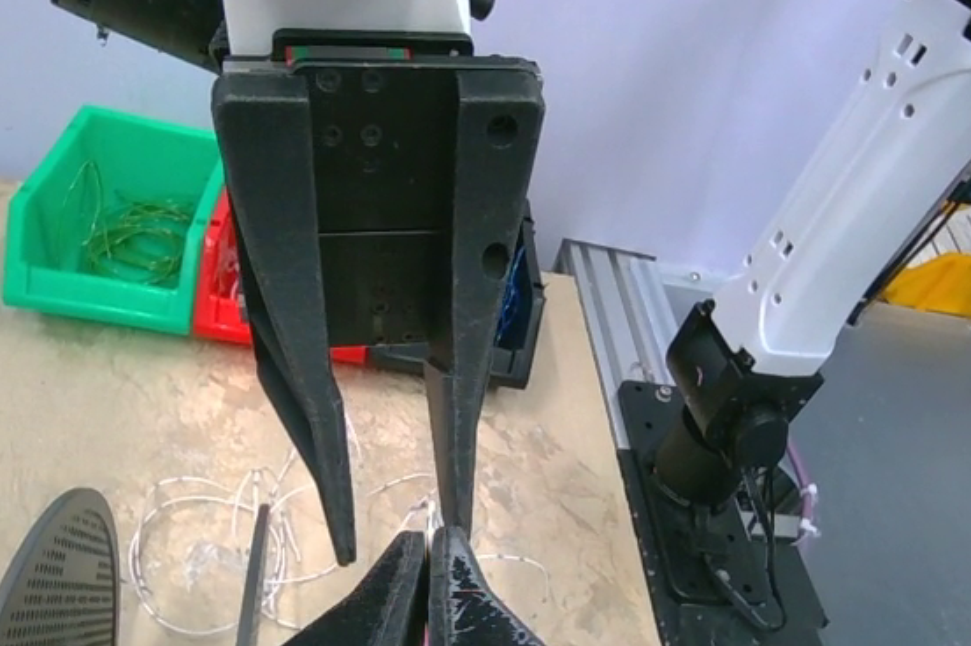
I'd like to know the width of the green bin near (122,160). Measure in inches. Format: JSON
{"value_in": 4.7}
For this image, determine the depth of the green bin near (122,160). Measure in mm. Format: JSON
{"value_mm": 590}
